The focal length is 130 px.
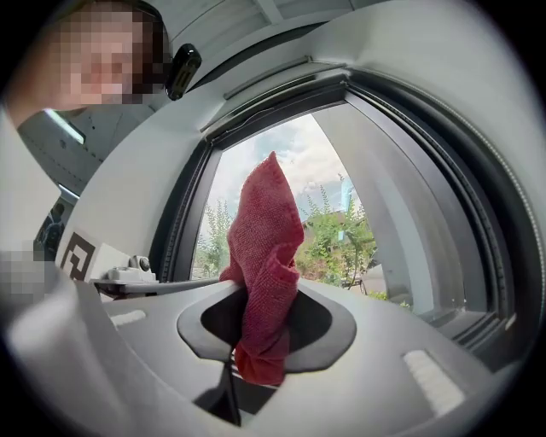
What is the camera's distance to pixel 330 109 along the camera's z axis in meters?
0.819

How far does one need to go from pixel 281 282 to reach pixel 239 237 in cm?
4.1

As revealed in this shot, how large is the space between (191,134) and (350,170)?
44.62 inches

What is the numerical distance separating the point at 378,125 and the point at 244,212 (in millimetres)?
460

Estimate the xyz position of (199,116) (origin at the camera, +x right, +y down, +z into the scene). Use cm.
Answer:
(-40.4, -55.0, 54.2)

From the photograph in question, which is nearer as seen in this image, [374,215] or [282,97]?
[282,97]

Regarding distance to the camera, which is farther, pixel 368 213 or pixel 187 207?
pixel 368 213

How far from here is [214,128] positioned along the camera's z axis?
52.9cm

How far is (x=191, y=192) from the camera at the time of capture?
0.410 metres

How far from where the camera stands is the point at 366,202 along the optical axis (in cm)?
78.1

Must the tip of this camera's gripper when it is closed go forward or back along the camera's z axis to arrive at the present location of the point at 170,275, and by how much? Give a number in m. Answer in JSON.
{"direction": "forward", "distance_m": 0.170}

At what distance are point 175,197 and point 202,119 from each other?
512 millimetres

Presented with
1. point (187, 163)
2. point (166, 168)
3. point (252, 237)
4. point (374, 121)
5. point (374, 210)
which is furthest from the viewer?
point (374, 210)

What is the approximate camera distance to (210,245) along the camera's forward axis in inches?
119.62

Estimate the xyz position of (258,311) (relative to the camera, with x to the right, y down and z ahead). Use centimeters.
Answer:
(-1.0, 6.3, 7.4)

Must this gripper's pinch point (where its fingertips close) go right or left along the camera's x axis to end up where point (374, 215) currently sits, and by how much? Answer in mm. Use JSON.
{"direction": "right", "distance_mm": 647}

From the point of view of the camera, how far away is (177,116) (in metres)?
0.415

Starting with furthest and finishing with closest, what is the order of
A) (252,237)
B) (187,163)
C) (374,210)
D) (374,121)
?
(374,210) → (187,163) → (374,121) → (252,237)

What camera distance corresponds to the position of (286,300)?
0.243 ft

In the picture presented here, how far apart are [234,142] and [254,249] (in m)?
0.665

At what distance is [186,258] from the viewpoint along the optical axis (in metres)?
0.341

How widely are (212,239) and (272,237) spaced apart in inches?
134.74

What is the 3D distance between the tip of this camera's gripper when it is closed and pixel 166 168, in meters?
0.507

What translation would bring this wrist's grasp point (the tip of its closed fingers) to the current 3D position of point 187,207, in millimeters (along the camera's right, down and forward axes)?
(-278, -83, 275)

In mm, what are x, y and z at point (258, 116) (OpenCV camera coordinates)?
(-61, -410, 446)

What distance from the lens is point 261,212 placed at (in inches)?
3.46
